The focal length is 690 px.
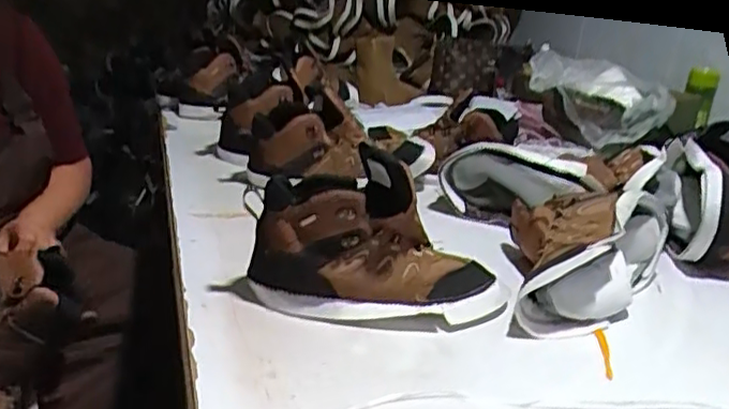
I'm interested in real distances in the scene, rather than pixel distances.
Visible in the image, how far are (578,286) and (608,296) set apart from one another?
50 millimetres

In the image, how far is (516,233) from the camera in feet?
2.966

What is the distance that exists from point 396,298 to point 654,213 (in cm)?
37.3

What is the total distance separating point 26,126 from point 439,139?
2.142ft

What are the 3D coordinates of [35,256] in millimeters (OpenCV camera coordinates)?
(-431, 68, 903)

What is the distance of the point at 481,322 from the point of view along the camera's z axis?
2.441 feet

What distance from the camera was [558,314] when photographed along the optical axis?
0.746 m

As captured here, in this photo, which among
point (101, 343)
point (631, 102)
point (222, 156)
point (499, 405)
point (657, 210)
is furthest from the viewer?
point (631, 102)

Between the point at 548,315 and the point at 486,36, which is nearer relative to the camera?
the point at 548,315

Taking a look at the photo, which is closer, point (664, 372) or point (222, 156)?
point (664, 372)

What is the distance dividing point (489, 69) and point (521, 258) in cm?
97.3

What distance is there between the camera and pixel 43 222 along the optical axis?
1089mm

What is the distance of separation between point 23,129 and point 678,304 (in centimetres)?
99.3

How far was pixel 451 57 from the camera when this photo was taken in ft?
5.688

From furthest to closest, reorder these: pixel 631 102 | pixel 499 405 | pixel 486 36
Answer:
pixel 486 36 → pixel 631 102 → pixel 499 405

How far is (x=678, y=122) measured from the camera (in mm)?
1525

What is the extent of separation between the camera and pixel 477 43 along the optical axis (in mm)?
1776

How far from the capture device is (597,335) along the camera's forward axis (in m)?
0.747

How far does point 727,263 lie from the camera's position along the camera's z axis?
0.926m

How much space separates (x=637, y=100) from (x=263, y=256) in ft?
2.978

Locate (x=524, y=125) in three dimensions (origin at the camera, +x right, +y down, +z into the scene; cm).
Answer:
(36.1, -17.8, 155.2)

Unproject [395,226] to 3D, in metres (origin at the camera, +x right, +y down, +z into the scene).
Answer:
(0.032, 0.023, 0.717)

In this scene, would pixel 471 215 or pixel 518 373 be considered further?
pixel 471 215
